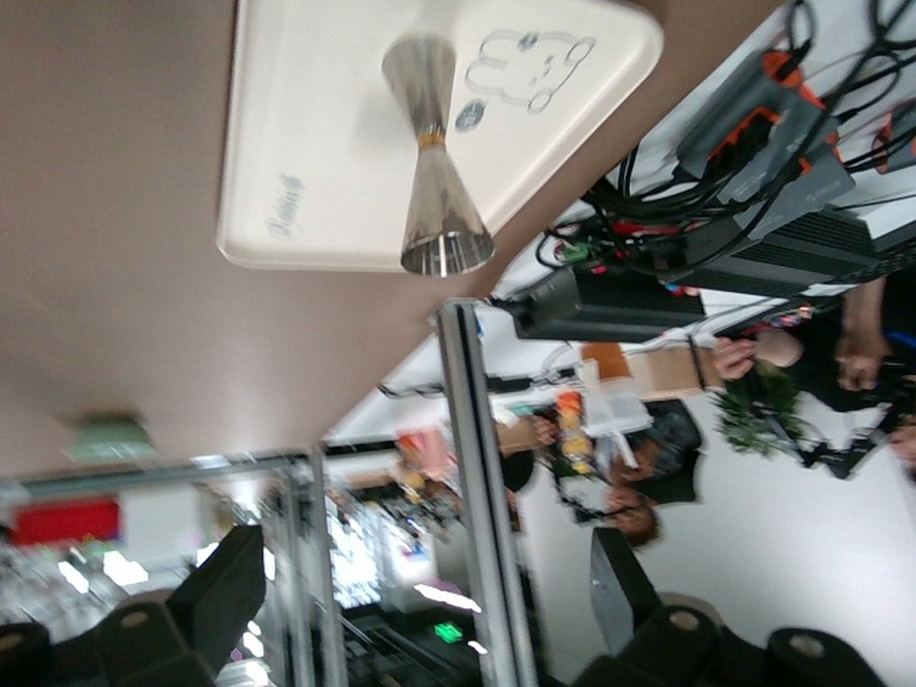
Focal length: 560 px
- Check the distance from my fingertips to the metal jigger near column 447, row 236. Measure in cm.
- ~15.2 centimetres
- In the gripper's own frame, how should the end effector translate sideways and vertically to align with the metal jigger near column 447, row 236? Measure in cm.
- 0.3 centimetres right and 10.7 centimetres up
